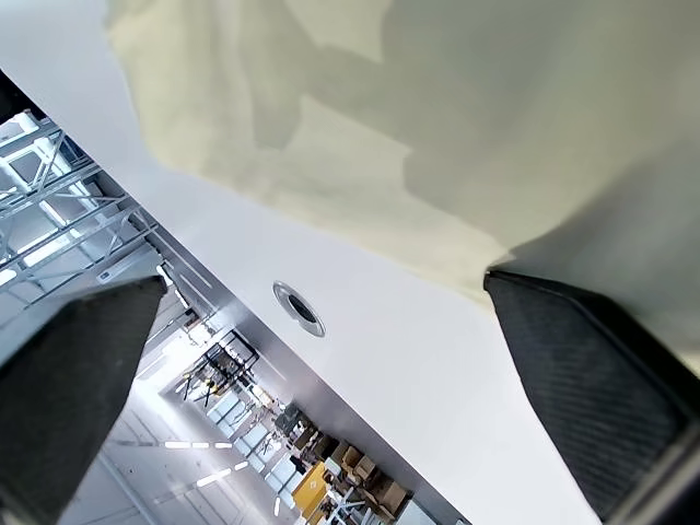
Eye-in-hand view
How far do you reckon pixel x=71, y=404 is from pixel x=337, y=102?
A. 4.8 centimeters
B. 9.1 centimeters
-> B
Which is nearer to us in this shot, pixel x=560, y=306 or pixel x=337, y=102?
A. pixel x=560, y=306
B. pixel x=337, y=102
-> A
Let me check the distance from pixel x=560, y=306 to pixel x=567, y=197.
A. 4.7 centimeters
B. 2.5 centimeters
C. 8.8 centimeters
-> B
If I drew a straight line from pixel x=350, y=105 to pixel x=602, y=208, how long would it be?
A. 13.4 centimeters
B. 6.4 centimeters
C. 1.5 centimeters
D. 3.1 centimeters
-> B
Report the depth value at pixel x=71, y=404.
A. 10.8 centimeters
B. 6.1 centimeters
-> B
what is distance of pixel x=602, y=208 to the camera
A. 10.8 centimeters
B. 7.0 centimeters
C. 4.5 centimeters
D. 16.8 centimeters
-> B
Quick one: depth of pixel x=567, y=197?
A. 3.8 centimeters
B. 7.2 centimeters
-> B
